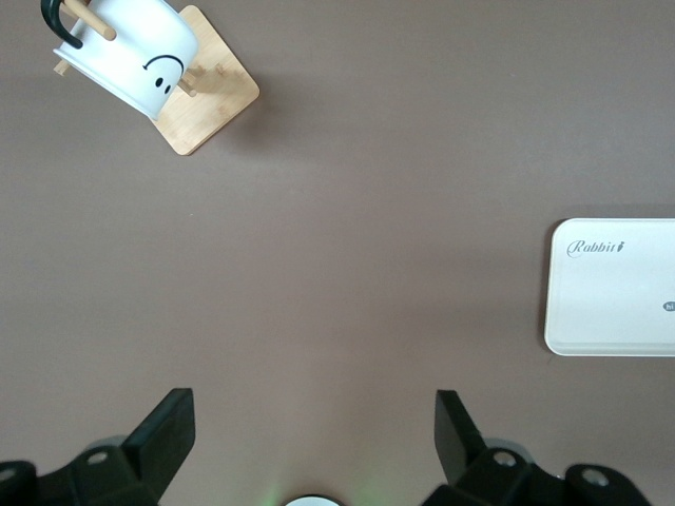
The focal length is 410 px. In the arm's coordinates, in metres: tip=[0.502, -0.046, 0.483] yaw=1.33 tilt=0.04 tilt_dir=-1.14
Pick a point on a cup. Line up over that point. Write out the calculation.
Cup: at (139, 65)
Where the gripper would land: (343, 262)
Gap right in the picture ≈ -0.166 m
Gap up in the picture ≈ 0.209 m
Picture right, in the arm's axes = (cos(yaw), sin(yaw)) = (cos(1.33), sin(1.33)) = (0.238, 0.971)
Picture up, in the arm's axes = (-sin(yaw), cos(yaw)) = (-0.971, 0.238)
Move = gap right × picture right + gap up × picture up = -0.166 × (0.238, 0.971) + 0.209 × (-0.971, 0.238) = (-0.242, -0.111) m
New position = tip + move = (0.502, -0.046) + (-0.242, -0.111) = (0.260, -0.157) m
Distance to move = √((-0.242)² + (-0.111)²) = 0.266 m
Already lined up (within 0.02 m)? 0.266 ≥ 0.02, so no
